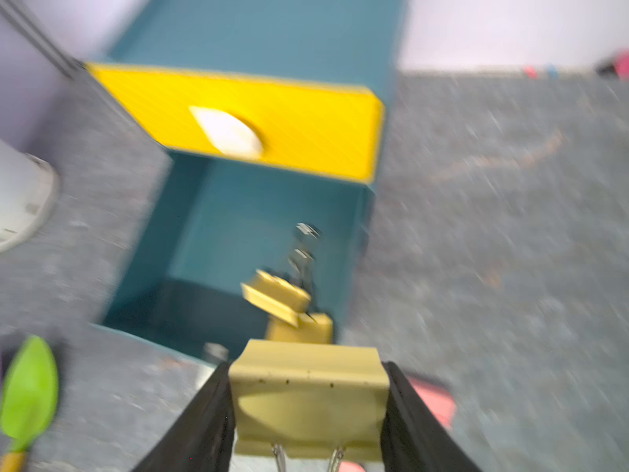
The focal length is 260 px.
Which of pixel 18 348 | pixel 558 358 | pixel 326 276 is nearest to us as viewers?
pixel 326 276

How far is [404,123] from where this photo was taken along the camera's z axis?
0.390m

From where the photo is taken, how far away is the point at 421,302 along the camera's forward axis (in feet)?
0.989

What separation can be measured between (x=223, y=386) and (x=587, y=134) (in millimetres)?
493

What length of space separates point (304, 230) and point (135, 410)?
0.268 meters

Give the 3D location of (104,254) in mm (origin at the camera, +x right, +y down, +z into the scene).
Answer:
(-301, 24, 368)

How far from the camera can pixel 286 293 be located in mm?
233

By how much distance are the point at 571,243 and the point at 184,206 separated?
42.4 centimetres

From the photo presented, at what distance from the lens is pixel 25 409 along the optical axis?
0.297 m

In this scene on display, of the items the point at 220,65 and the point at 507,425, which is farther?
the point at 507,425

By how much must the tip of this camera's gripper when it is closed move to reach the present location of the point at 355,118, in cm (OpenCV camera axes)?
(2.5, -10.6, 4.2)

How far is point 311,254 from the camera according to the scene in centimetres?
25.3

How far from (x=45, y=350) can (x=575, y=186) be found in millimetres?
668

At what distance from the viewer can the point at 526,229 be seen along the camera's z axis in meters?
0.318

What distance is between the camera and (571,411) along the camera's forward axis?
25.4 centimetres

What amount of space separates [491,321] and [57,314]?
534 mm

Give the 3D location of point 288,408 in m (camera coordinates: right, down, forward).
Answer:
(-0.008, 0.047, 0.078)

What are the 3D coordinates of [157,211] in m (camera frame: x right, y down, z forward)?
(-0.145, -0.022, 0.237)

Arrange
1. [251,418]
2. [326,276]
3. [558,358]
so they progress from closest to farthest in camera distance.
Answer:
[251,418]
[326,276]
[558,358]

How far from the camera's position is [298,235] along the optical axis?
0.261m

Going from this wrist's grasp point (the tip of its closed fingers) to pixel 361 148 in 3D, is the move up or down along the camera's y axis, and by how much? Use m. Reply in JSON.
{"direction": "up", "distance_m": 0.097}

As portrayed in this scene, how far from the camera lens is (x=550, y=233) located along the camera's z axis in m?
0.313

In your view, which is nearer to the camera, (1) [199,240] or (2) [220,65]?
(2) [220,65]

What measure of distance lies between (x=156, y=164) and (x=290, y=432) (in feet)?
1.484

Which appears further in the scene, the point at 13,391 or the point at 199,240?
the point at 13,391

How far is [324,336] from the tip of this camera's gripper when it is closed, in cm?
12.8

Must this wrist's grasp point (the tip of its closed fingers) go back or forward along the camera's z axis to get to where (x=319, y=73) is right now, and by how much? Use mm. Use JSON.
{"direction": "forward", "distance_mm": 35}
